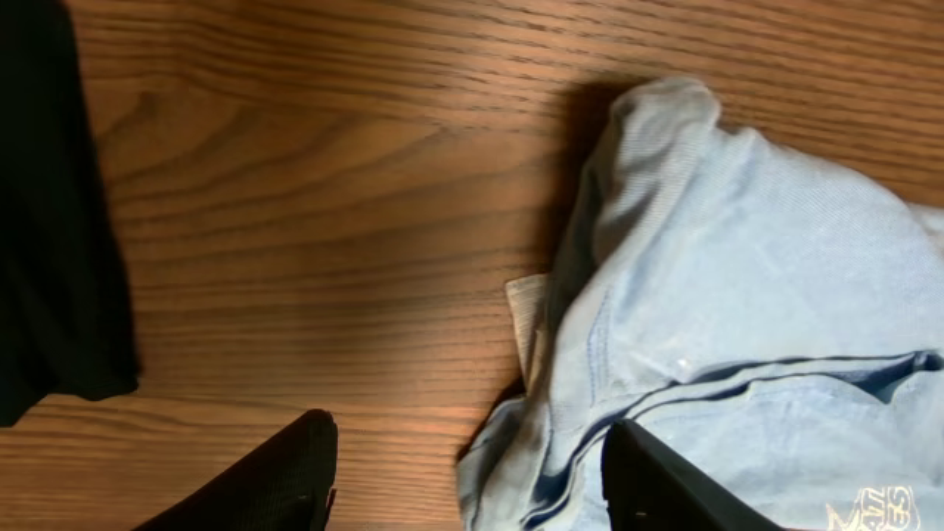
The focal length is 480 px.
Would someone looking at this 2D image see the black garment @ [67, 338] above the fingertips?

Yes.

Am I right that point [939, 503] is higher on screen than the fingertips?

No.

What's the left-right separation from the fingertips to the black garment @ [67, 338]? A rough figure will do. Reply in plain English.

That's 0.13 m left.

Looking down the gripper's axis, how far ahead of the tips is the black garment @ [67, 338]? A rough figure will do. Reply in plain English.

0.06 m forward.

